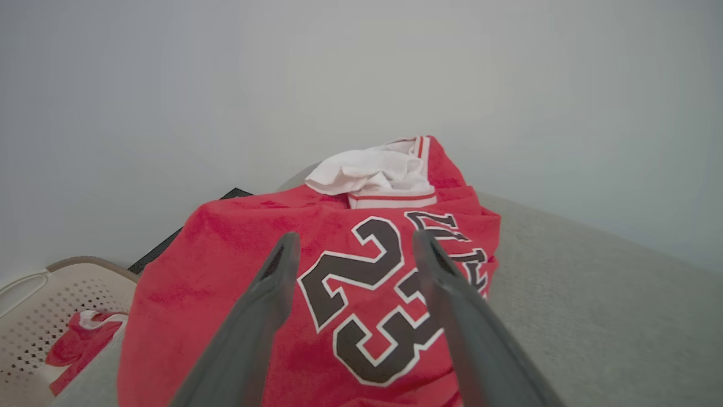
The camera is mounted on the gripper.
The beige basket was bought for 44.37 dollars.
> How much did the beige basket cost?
44.37 dollars
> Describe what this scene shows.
A crumpled red garment with black, white-edged lettering and numbers lies on a grey surface in front of a pale wall, with some white fabric with red stripes at its top. At the left is a beige basket with holes in its side and more red and white fabric in it. Two dark, blurry gripper fingers reach in from the bottom.
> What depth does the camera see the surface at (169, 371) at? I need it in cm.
About 17.1 cm
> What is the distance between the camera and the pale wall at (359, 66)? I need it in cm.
About 45.2 cm
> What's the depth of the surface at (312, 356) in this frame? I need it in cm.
About 17.6 cm
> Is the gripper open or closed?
The gripper is open, with a gap between its two fingers.
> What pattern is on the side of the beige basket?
Rows of small holes
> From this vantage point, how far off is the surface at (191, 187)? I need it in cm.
About 68.8 cm
